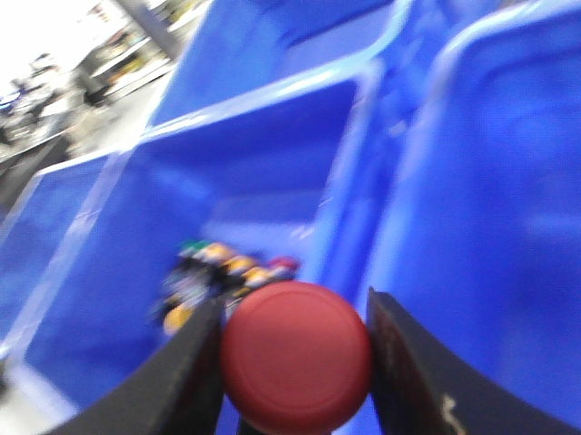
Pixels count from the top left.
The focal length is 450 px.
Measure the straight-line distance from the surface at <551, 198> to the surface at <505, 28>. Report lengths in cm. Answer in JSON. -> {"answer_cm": 16.1}
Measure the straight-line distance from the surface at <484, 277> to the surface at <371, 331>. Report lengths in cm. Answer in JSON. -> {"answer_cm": 23.8}
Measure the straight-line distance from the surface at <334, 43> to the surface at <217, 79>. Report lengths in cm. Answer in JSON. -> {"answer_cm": 20.0}
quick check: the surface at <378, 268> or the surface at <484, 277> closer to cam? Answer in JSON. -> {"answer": "surface at <378, 268>"}
